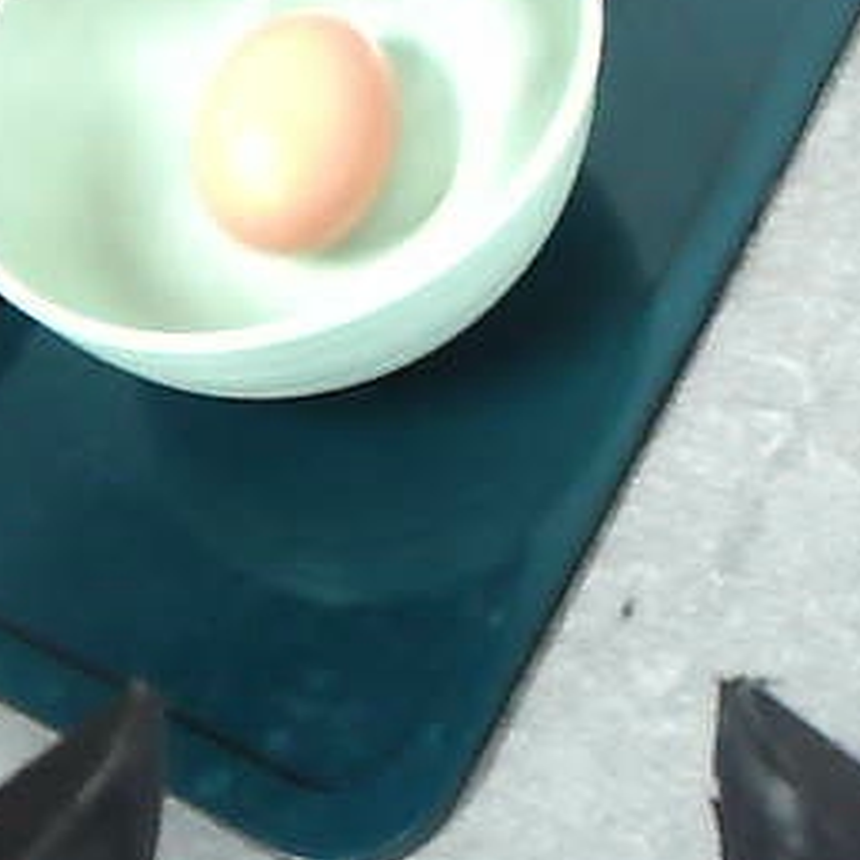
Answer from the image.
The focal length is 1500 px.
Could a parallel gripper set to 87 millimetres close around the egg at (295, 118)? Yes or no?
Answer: Yes
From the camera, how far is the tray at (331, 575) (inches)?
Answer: 11.8 inches
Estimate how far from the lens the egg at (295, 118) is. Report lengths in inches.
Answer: 12.2 inches
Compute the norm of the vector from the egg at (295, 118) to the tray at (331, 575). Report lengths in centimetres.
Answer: 9.4 centimetres
